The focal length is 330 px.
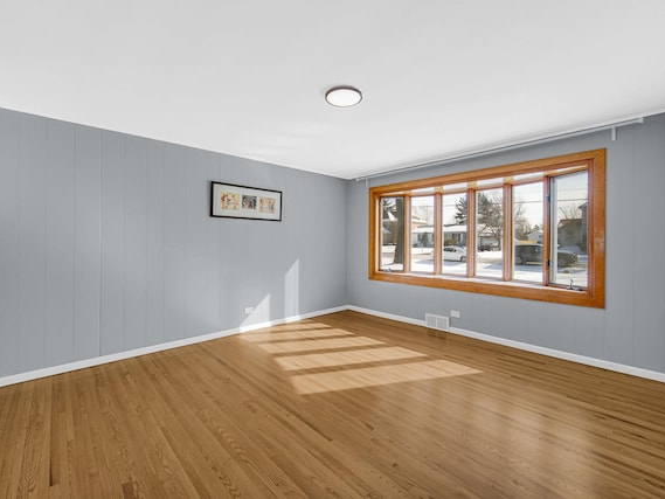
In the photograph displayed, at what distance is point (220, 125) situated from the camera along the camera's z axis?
349cm

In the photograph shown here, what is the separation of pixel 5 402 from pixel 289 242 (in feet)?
11.8

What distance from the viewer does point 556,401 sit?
8.96 ft

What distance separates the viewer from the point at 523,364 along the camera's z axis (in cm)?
355

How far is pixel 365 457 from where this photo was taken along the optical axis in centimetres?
204

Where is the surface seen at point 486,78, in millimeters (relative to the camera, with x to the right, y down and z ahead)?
(1168, -1291, 2466)

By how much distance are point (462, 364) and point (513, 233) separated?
81.2 inches

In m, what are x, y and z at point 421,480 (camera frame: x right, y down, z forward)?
(0.50, 1.30, 1.84)

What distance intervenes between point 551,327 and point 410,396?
2.13 metres

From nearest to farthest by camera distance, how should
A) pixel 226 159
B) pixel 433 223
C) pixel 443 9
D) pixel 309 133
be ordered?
pixel 443 9
pixel 309 133
pixel 226 159
pixel 433 223

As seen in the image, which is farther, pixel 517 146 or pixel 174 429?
pixel 517 146

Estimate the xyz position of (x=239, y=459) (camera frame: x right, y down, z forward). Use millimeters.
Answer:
(-579, 1305, 2027)

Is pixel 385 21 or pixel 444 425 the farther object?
pixel 444 425

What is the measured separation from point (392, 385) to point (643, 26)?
3.07 m

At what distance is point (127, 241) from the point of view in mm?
3716

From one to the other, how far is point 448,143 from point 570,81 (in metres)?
1.60

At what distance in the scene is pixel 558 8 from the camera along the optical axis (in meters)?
1.73

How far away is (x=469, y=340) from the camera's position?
14.4 feet

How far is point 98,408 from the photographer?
2.61 m

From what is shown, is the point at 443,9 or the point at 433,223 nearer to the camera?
the point at 443,9

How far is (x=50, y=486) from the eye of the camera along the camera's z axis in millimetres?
1793

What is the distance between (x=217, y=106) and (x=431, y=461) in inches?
128

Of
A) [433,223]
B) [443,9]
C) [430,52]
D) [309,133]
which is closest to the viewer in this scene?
[443,9]
